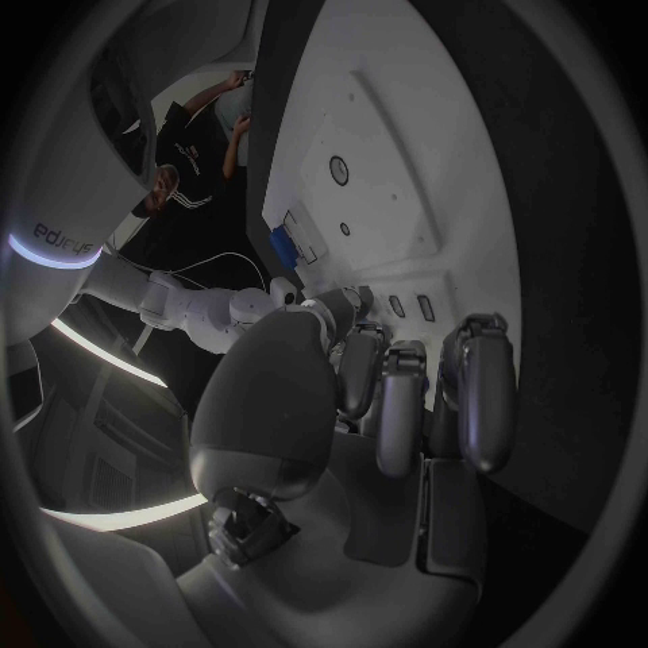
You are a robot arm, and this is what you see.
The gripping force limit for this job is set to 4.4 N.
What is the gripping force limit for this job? The gripping force limit is 4.4 N.
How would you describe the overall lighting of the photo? The photo is dim overall, with dark edges and a few bright strips of light.
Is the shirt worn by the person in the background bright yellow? No, it is black.
distance from pixel [463, 151] to the board at pixel [405, 149]? Round it. 0.04 m
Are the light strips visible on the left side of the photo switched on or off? The light strips are switched on.
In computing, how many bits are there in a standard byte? Eight bits
